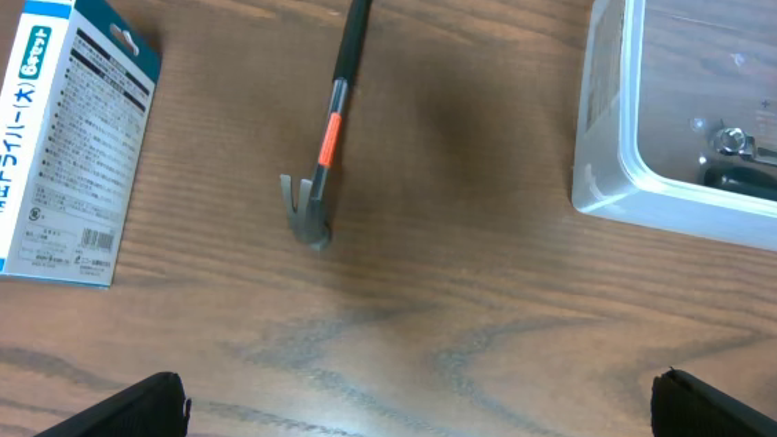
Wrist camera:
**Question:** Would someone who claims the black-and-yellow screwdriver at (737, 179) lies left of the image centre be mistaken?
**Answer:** yes

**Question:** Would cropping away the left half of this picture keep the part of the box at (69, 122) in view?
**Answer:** no

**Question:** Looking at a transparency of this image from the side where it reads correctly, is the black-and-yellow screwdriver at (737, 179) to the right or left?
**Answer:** right

